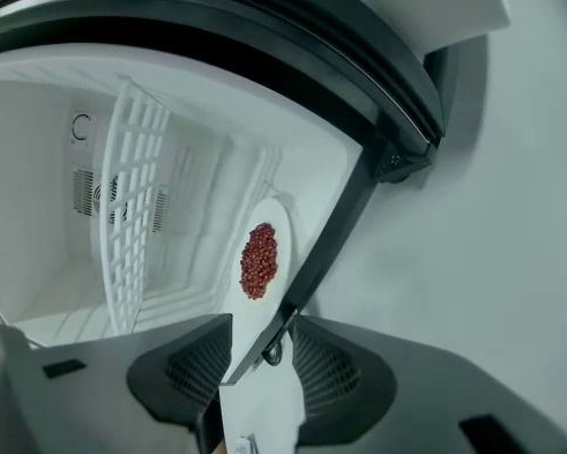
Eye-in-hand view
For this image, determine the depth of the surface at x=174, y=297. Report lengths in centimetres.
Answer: 32.3 centimetres
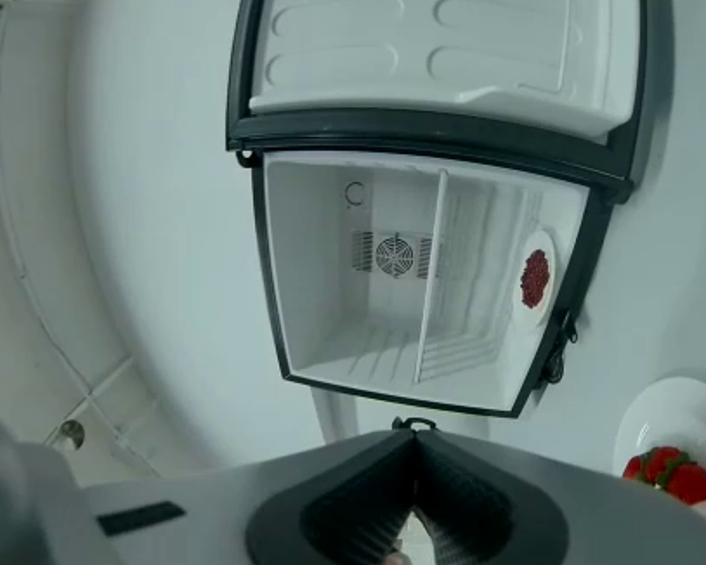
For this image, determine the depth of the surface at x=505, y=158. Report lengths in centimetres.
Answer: 22.2 centimetres
